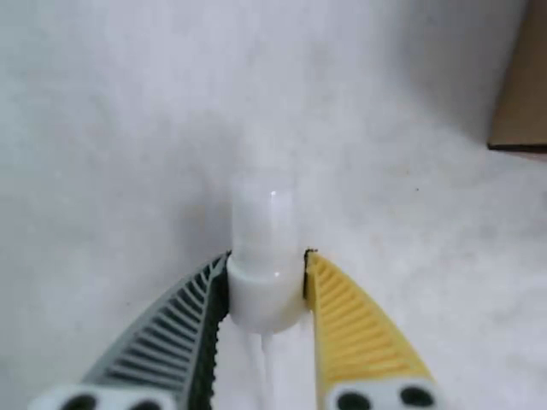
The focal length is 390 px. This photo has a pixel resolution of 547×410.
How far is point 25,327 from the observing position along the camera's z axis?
0.149m

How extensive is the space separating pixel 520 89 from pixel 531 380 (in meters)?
0.103

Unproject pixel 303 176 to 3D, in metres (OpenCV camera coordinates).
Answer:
(0.010, -0.011, 0.135)

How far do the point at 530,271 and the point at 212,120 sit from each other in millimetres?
123

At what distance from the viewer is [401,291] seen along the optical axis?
13.8 centimetres

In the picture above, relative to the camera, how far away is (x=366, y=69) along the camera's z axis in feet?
0.428

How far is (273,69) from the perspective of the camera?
13.2 cm

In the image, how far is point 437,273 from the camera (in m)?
0.137

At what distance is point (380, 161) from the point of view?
133 millimetres

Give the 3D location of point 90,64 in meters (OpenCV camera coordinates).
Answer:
(-0.064, -0.050, 0.135)

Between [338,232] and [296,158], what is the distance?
1.19 inches

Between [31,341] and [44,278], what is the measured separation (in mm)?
26

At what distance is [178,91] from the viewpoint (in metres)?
0.135

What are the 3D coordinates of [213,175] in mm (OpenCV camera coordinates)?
(-22, -11, 137)

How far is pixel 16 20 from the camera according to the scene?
13.4cm

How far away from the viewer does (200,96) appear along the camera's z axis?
0.441ft

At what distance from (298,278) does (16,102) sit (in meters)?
0.118

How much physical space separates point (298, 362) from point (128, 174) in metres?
0.093
